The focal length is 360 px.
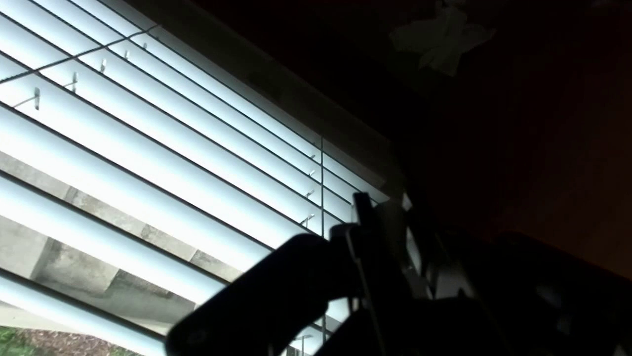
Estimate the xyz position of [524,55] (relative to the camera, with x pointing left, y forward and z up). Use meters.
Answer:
(-0.413, 0.725, 0.248)

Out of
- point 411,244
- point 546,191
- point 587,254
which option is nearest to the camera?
point 411,244

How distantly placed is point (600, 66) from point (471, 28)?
35.5cm

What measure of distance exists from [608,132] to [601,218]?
0.423 ft

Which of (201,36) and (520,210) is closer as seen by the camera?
(520,210)

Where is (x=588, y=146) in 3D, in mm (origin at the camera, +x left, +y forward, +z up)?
(-383, 515, 47)

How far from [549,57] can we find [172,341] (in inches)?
30.82

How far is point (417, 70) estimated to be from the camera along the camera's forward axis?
947 mm

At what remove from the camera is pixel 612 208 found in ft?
1.483

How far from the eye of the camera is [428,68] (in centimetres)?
94.1

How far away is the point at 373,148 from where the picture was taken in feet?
3.143

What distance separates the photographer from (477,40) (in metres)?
0.859

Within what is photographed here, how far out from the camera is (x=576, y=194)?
499 millimetres

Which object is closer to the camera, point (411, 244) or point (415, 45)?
point (411, 244)

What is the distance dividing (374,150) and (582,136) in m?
0.486

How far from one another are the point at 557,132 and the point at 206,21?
798 millimetres

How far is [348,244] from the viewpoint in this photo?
0.123m

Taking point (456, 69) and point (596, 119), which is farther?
point (456, 69)

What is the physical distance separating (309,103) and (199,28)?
31.6 centimetres

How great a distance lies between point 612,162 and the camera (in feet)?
1.562

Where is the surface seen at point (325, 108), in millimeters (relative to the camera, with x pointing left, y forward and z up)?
(-20, 954, 188)

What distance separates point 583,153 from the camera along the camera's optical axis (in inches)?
20.36

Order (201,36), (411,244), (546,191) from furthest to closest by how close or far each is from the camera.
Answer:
(201,36), (546,191), (411,244)
